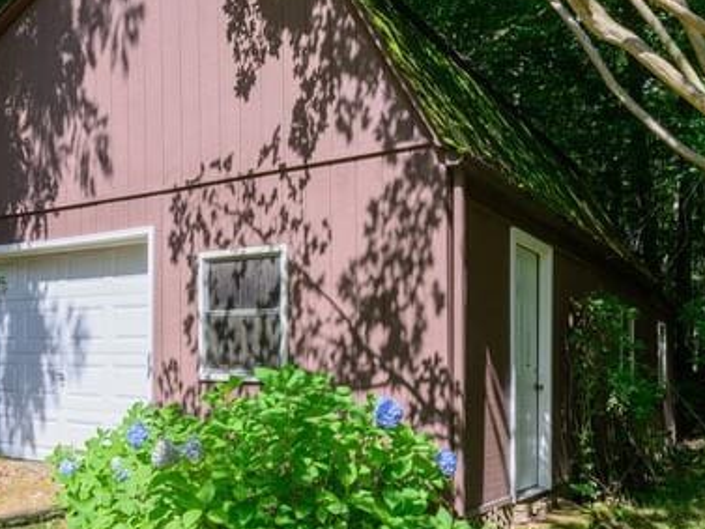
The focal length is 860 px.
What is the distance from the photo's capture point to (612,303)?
24.4ft

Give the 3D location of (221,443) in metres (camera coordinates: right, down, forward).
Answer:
(-0.71, 0.97, 4.64)

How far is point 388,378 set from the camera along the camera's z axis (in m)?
5.66

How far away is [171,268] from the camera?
697 centimetres

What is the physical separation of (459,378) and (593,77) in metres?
7.95

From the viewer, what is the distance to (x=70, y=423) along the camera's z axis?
7.86 meters

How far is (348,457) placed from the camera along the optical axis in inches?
182

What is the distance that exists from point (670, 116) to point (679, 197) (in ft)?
9.37

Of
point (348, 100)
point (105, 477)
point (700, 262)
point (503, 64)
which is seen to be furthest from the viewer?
point (700, 262)

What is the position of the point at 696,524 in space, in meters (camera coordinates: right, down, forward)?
(2.74, 2.07, 7.08)

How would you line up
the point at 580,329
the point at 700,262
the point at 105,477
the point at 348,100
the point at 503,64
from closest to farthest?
the point at 105,477
the point at 348,100
the point at 580,329
the point at 503,64
the point at 700,262

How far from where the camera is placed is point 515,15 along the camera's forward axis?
1187 cm

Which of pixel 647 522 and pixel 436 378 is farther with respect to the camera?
pixel 647 522

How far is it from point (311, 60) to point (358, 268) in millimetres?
1561

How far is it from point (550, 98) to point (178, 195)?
23.7 feet

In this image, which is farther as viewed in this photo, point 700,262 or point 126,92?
point 700,262

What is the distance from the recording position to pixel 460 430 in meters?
5.40

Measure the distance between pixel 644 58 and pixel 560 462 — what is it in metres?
4.27

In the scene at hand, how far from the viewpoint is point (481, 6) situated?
1202 cm

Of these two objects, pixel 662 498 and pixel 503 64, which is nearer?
pixel 662 498

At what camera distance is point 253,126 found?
257 inches

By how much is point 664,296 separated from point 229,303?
19.6 ft

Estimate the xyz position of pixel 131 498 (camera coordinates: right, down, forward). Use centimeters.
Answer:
(-123, 130, 477)
